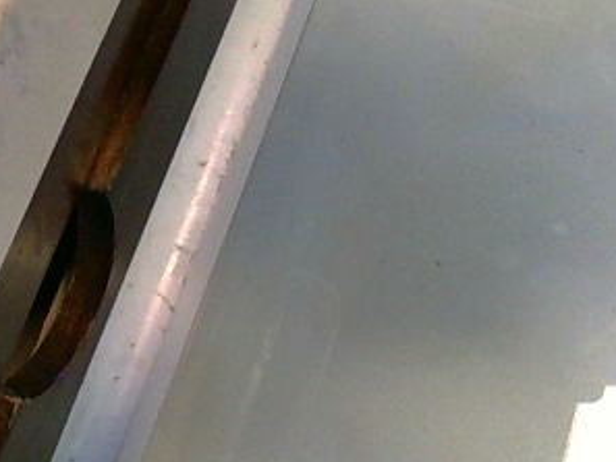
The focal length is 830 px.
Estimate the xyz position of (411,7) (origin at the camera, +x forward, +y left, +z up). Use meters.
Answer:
(0.320, -0.038, 0.084)

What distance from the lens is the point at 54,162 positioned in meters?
0.131

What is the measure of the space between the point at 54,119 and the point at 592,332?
0.666 ft

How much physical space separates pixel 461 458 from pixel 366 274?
67 millimetres

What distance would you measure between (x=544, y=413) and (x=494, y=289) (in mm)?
43

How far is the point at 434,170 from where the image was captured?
0.971ft

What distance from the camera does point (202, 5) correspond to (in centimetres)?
15.4

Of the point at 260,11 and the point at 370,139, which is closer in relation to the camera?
the point at 260,11

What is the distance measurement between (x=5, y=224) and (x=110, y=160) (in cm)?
3.3

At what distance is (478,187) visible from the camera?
0.961 feet

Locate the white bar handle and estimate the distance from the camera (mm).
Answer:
(181, 220), 99 mm

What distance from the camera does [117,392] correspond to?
0.094 meters

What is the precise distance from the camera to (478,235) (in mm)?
287

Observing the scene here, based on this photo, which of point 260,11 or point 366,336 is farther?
point 366,336

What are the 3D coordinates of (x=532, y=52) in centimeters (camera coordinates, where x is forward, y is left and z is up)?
(31.1, -8.0, 6.4)

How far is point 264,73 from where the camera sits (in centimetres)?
10.9

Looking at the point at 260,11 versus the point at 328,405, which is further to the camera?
the point at 328,405

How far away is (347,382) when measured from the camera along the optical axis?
0.269m
